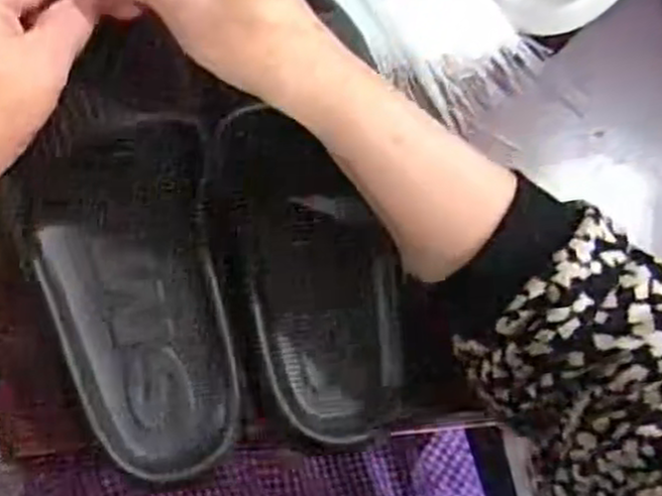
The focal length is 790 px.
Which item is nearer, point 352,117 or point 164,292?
point 352,117

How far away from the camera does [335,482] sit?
615 mm

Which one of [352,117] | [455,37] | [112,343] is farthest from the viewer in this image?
[455,37]

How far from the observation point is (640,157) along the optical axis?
569 millimetres

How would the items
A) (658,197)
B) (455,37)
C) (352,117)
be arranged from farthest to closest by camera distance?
(658,197) → (455,37) → (352,117)

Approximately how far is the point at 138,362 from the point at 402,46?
25.5 centimetres

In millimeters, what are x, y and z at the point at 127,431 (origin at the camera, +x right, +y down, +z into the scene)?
(-99, 88, 382)

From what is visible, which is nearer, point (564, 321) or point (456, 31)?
point (564, 321)

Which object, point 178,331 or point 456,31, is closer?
point 178,331

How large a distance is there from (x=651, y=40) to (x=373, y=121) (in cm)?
30.3

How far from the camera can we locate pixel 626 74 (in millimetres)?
580

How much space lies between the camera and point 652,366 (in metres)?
0.353

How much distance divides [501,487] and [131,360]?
36.4 centimetres

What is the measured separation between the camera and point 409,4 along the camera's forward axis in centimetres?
50.0

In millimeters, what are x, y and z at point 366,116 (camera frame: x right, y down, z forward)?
(15, -59, 354)

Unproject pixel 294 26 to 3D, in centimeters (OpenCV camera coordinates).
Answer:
(-1.6, -9.3, 32.5)

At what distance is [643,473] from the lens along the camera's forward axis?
1.083 ft

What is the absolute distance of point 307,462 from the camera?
0.619 metres

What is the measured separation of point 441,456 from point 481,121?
0.313 meters

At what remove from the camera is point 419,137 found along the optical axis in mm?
361

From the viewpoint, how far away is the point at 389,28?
49.8cm

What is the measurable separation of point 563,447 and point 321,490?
27.3 centimetres

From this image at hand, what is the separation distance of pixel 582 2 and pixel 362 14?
0.134 meters
